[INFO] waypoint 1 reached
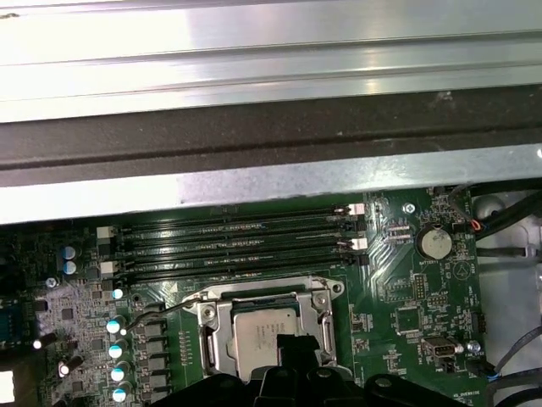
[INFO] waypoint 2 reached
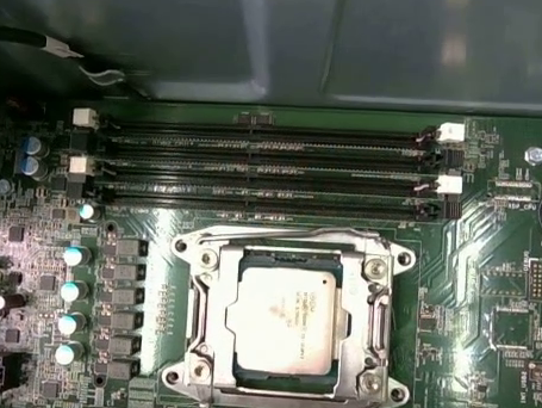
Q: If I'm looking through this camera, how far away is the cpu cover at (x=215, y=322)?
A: roughly 190 mm
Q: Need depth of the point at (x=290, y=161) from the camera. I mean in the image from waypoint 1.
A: roughly 64 mm
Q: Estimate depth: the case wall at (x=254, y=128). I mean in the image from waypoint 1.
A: roughly 63 mm
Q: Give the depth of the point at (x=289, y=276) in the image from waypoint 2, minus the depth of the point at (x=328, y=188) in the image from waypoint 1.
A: 125 mm
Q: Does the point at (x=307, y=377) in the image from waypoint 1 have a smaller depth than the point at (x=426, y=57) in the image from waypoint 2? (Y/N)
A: Y
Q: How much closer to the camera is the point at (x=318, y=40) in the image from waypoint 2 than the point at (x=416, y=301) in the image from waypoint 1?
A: 63 mm
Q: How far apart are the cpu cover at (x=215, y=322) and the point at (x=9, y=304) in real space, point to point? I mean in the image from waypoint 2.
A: roughly 88 mm
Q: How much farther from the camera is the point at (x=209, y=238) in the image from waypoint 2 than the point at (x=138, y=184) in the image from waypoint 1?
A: 134 mm
